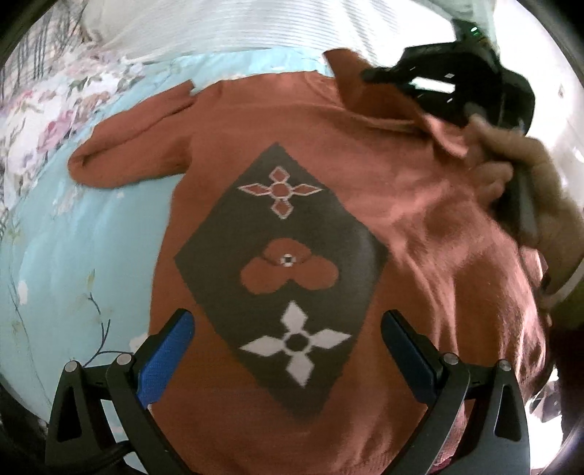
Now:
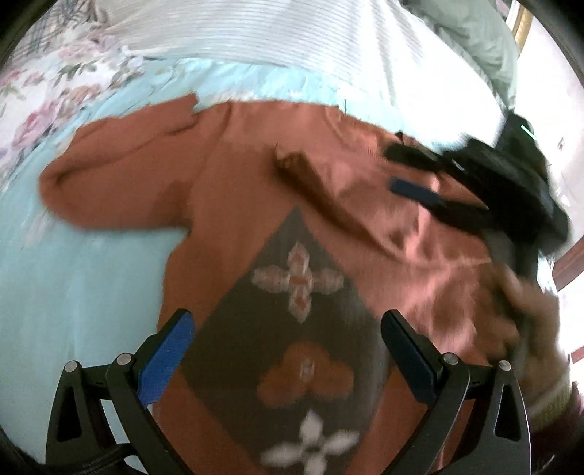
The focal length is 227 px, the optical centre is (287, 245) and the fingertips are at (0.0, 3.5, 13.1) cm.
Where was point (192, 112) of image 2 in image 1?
[190, 95]
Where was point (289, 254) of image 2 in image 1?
[270, 175]
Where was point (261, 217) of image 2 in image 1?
[246, 152]
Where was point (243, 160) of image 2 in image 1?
[233, 118]
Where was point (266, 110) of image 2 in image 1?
[253, 83]
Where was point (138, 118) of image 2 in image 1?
[144, 109]
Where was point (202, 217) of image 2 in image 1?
[198, 160]
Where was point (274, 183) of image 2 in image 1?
[258, 129]
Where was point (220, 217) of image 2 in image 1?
[212, 156]
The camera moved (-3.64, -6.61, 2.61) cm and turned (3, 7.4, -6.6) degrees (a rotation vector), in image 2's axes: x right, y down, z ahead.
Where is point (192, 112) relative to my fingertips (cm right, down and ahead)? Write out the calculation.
Same point in image 1: (190, 95)
Lens distortion: too large to triangulate
Depth by eye ≈ 23.3 cm
Right of the camera ≈ -12.1 cm
Down from the camera ≈ -16.9 cm
From the fingertips = (right, down, depth) − fingertips = (-12.1, -16.9, 23.3) − (0.0, 3.5, 13.1) = (-12.1, -20.4, 10.2) cm
Would closing now pinch that exact spot? no
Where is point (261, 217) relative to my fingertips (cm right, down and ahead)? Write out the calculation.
Same point in image 1: (246, 152)
Lens distortion: too large to triangulate
Depth by eye ≈ 18.4 cm
Right of the camera = (x − centre x) × depth / focal length = (261 − 287) × 18.4 / 227 = -2.1 cm
Down from the camera = (y − centre y) × depth / focal length = (217 − 245) × 18.4 / 227 = -2.3 cm
From the fingertips = (right, down, depth) − fingertips = (-2.1, -2.3, 18.4) − (0.0, 3.5, 13.1) = (-2.1, -5.8, 5.3) cm
Would closing now pinch that exact spot? no
